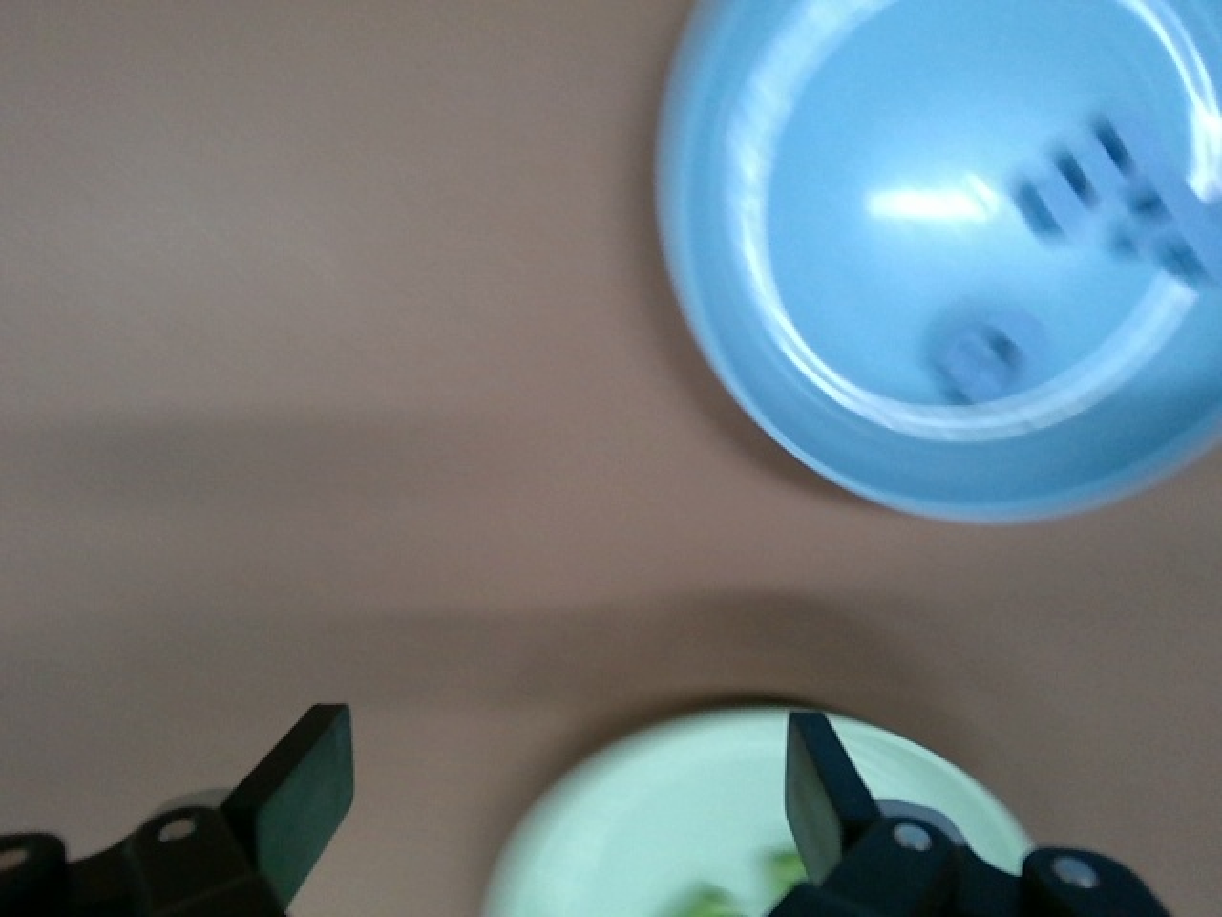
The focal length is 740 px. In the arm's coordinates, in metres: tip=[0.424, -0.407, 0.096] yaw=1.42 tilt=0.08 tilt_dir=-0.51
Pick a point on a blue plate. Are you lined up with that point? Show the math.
Blue plate: at (957, 363)
Where the gripper would land: (596, 592)
Offset right in the image ~ 0.119 m
Offset up in the image ~ 0.080 m
Image right, in the arm's axes = (cos(yaw), sin(yaw)) = (cos(1.42), sin(1.42)) = (0.150, 0.989)
Image up, in the arm's axes = (-sin(yaw), cos(yaw)) = (-0.989, 0.150)
Move = offset right * image right + offset up * image up = 0.119 * (0.150, 0.989) + 0.080 * (-0.989, 0.150) = (-0.061, 0.130) m
Target = tip + move = (0.424, -0.407) + (-0.061, 0.130) = (0.363, -0.277) m
Distance to move = sqrt((-0.061)**2 + 0.130**2) = 0.144 m
Lined up (within 0.02 m)? 0.144 >= 0.02, so no
